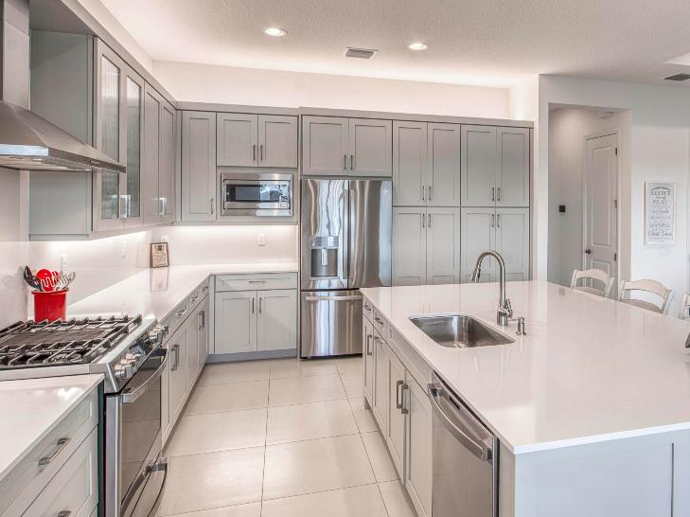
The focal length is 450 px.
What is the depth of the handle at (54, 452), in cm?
129.9
